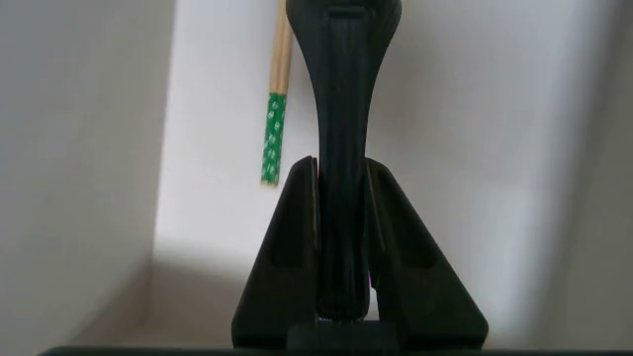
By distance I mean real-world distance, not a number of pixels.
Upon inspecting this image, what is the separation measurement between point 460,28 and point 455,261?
0.607 ft

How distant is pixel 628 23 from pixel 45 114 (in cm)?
36.7

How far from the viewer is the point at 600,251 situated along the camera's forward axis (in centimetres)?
20.7

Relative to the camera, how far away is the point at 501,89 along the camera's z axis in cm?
24.8

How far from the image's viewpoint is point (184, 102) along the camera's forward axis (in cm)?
28.0

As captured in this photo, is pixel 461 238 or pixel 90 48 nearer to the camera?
pixel 90 48

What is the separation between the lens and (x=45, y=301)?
0.674 feet

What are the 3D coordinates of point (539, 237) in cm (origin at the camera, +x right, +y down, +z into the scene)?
(17.9, 4.9, 25.3)

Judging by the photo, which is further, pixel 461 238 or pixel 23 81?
pixel 461 238

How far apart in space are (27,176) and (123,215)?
0.082 meters

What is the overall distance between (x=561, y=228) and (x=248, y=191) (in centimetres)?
24.9

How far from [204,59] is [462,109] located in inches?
8.49

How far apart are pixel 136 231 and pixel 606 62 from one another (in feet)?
1.243

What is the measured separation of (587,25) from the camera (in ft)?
0.736

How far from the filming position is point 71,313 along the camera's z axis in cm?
22.6

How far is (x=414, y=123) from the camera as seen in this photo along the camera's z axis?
10.23 inches

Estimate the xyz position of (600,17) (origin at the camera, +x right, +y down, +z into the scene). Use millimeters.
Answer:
(196, -109, 220)

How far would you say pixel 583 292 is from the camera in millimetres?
216

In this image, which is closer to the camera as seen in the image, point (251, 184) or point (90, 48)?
point (90, 48)

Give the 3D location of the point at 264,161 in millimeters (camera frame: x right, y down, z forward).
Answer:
(-42, -12, 273)

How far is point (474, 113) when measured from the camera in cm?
25.4
